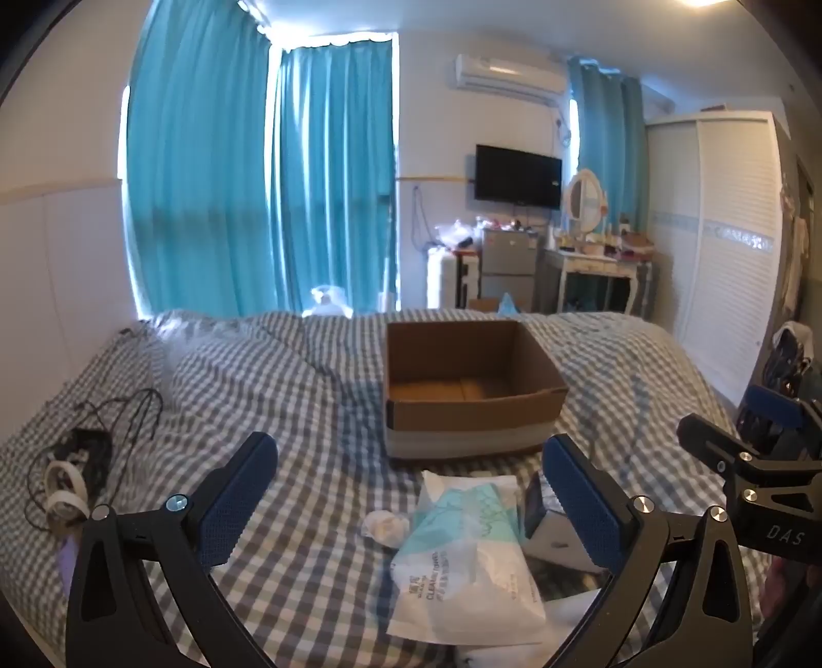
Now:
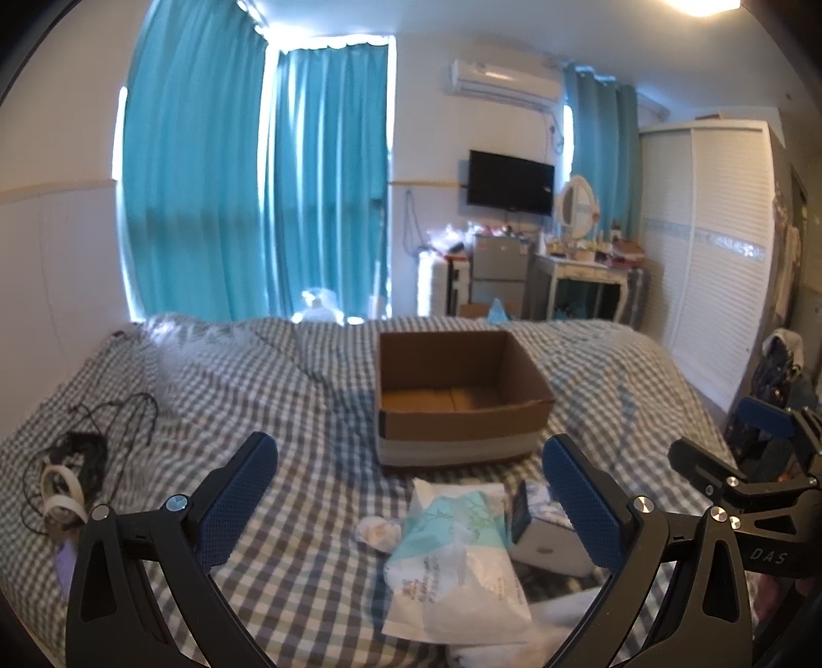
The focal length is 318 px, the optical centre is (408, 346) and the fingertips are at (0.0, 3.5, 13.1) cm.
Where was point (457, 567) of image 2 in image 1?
[467, 563]
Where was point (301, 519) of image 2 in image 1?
[306, 513]
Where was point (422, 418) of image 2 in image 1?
[432, 408]
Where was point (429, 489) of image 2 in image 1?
[438, 482]
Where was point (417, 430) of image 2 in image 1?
[427, 420]
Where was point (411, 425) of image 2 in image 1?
[419, 415]
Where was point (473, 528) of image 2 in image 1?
[484, 522]
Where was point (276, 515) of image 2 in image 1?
[279, 509]
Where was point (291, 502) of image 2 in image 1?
[295, 496]
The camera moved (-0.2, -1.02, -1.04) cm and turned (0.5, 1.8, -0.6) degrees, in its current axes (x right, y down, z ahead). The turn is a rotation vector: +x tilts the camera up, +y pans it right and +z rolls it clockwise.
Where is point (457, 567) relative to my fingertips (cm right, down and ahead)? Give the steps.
In image 1: (467, 563)
Lens distortion: too large to triangulate
Depth ≈ 18.2 cm
Right of the camera ≈ 3.5 cm
Down from the camera ≈ 15.5 cm
Offset = (right, down, depth) - fingertips = (3.5, 15.5, 18.2) - (0.0, 3.5, 13.1) = (3.5, 12.0, 5.1) cm
Between the fingers? no
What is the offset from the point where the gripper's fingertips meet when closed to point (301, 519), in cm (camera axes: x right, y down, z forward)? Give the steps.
In image 1: (306, 513)
Lens distortion: too large to triangulate
Depth ≈ 25.7 cm
Right of the camera ≈ -10.1 cm
Down from the camera ≈ 16.4 cm
Offset = (right, down, depth) - fingertips = (-10.1, 16.4, 25.7) - (0.0, 3.5, 13.1) = (-10.1, 12.9, 12.6) cm
Between the fingers? no
